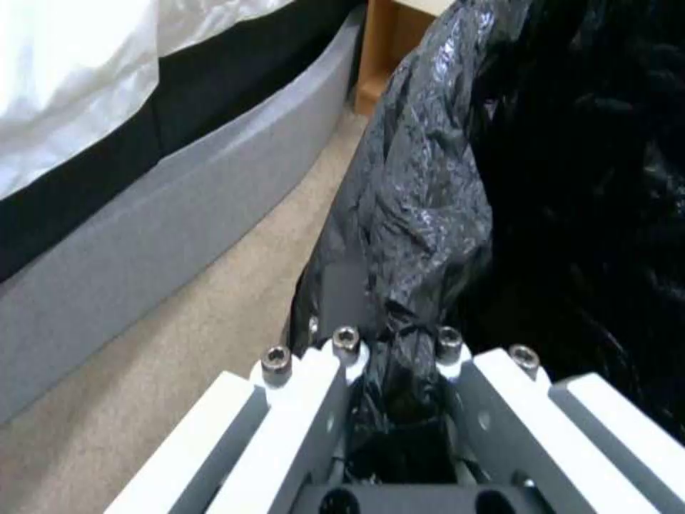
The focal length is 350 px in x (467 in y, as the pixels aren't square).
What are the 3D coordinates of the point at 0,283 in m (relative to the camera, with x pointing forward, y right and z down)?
(0.384, -0.380, 0.024)

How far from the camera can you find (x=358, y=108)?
3.610ft

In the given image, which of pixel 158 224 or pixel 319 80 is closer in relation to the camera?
pixel 158 224

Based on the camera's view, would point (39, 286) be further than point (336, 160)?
No

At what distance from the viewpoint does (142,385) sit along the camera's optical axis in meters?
0.527

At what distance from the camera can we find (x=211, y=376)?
0.555 m

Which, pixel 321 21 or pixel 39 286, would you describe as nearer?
pixel 39 286

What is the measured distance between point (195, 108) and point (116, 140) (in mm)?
140

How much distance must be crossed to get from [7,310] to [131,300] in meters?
0.161

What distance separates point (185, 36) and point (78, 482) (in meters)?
0.462

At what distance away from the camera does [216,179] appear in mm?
613

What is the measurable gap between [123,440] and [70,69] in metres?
0.367

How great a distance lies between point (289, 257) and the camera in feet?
2.379

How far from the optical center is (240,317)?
62.6 centimetres

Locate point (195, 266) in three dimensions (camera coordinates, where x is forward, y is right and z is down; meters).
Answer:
(0.642, -0.272, 0.016)

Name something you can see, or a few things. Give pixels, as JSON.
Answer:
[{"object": "crinkly black bag", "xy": [428, 178]}]

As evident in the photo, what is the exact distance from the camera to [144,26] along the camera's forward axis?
361 millimetres

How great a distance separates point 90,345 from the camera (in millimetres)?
523
